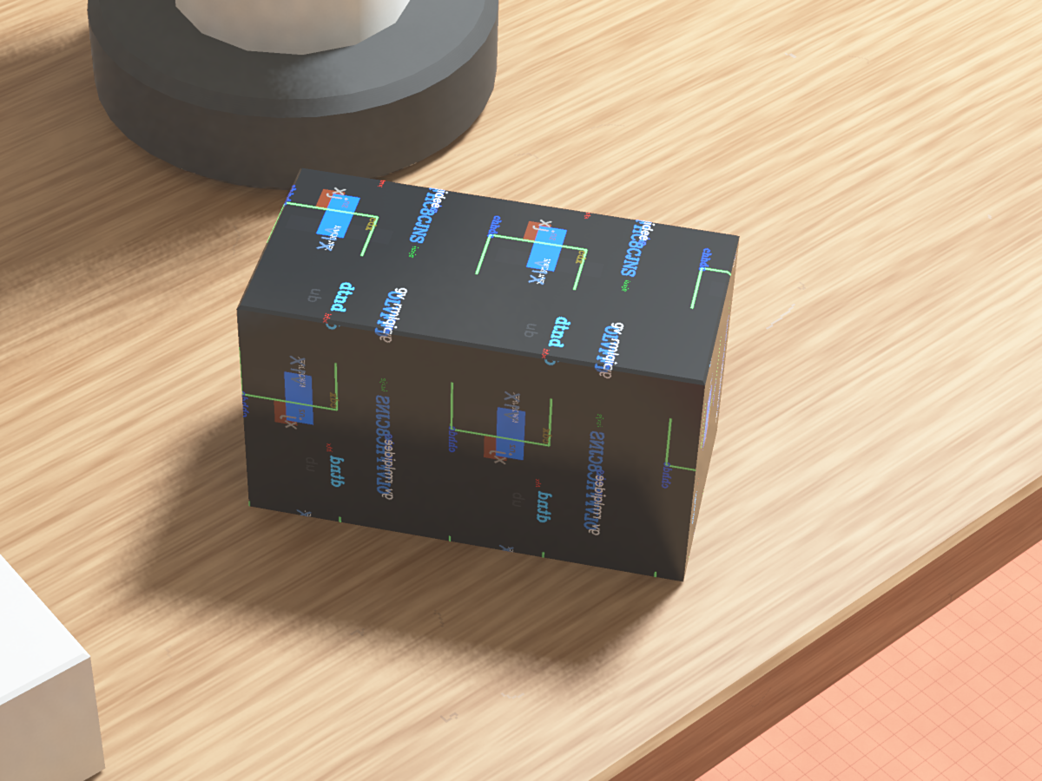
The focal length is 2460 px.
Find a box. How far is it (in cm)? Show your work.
Pixel: (485, 370)
Edges: (450, 541), (503, 199)
Size in pixels = √((503 - 450)² + (541 - 199)²) = 346 px
Actual size ≈ 9.3 cm
Depth = focal length · actual size / size in pixels = 2460 · 9.3 / 346 = 66.1 cm
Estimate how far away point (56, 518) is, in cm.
66.7
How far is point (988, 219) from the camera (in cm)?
77.4
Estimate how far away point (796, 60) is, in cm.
83.5
